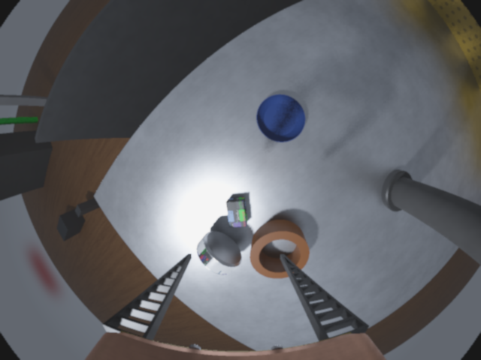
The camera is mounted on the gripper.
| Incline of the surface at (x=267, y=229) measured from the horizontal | 90° |
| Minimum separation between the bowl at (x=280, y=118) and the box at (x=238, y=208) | 11.4 cm |
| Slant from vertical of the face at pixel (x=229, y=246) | 0° |
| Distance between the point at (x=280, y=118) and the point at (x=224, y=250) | 25.3 cm |
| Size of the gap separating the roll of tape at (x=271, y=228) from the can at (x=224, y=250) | 1.7 cm |
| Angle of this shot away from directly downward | 14° |
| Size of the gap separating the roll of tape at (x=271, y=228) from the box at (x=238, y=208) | 2.5 cm |
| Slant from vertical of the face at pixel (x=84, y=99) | 0° |
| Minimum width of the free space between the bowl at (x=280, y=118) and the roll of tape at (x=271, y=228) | 14.4 cm |
